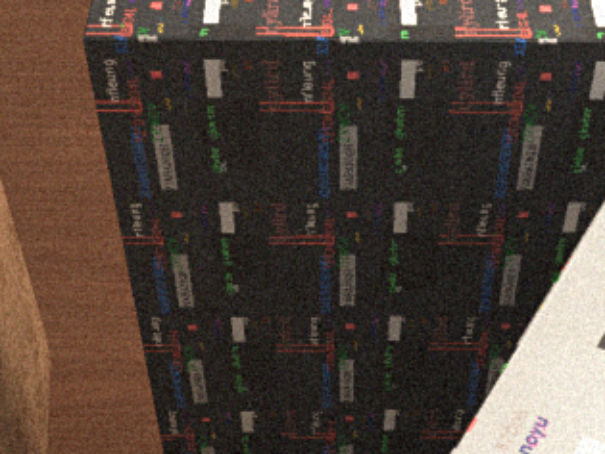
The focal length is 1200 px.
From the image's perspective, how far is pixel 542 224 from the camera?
0.40 m

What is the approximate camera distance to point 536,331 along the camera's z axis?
29.2 centimetres

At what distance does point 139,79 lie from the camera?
359 millimetres

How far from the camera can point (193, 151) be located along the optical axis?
0.38m

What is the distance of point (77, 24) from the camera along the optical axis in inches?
33.13

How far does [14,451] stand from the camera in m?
0.51

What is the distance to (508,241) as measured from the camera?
0.40 meters

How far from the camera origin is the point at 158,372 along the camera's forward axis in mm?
457
